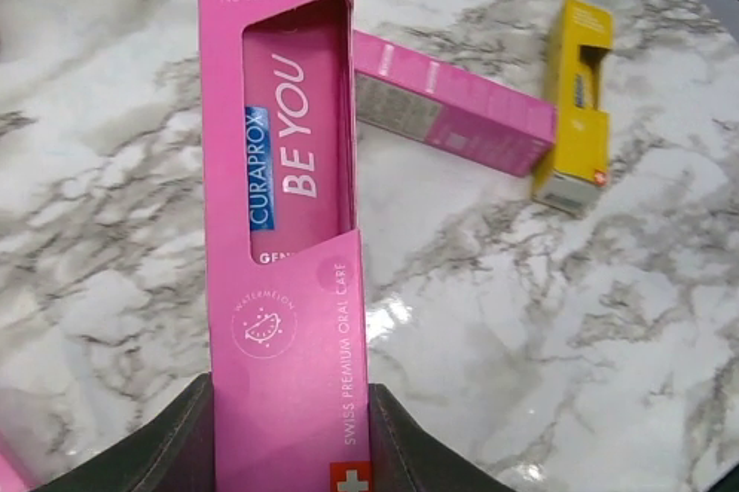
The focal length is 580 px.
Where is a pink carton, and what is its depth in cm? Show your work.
Position in the image: (415, 95)
Edge pixels: (433, 146), (460, 69)
Apparent size = √((460 - 433)² + (146 - 69)²) = 82 px
Physical size ≈ 4.8 cm
Distance = focal length × physical size / apparent size = 580 × 4.8 / 82 = 34.0 cm
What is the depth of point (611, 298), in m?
0.38
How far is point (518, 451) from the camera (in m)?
0.33
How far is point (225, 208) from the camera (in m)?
0.14
